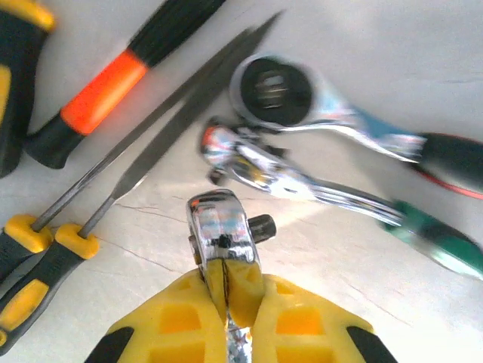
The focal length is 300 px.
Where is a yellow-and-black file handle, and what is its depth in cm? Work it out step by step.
Location: (31, 295)
Opposite edges: (25, 275), (52, 300)
Size in the image = sqrt((52 - 25)^2 + (300 - 275)^2) = 37 px
Real size: about 1.4 cm
Depth = focal length * real size / size in the image = 300 * 1.4 / 37 = 11.4 cm
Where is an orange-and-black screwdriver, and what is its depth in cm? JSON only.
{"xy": [176, 19], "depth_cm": 9.7}
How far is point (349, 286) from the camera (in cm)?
14.9
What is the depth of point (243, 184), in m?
0.13
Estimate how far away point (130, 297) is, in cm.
13.4
